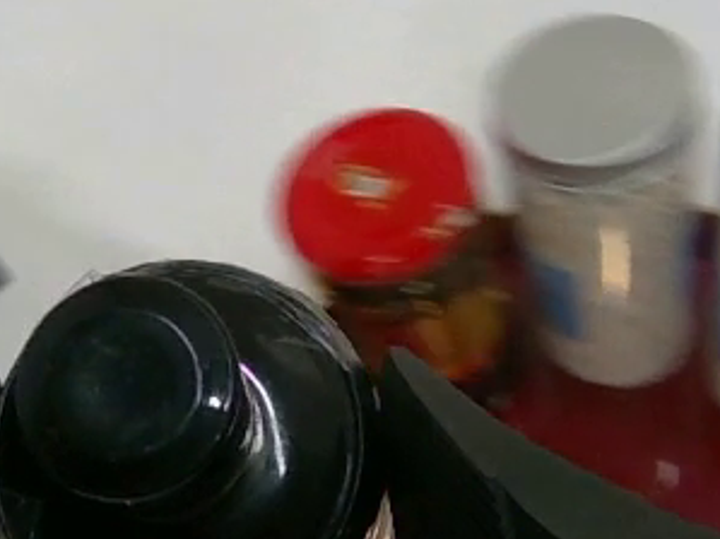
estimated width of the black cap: 2.8 centimeters
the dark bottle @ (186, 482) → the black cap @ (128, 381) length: 1.4 centimeters
